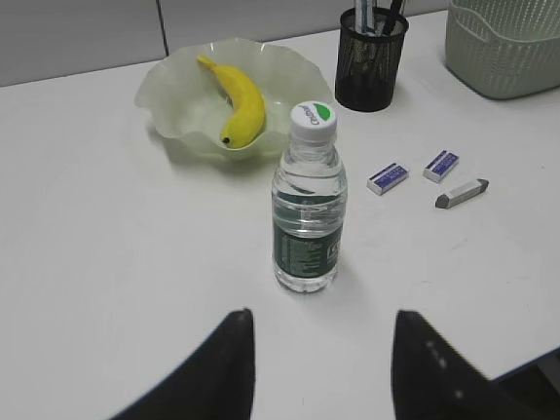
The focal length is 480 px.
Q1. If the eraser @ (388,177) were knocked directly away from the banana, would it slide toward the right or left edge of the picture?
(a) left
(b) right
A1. (b)

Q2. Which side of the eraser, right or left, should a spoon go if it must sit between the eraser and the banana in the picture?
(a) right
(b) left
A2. (b)

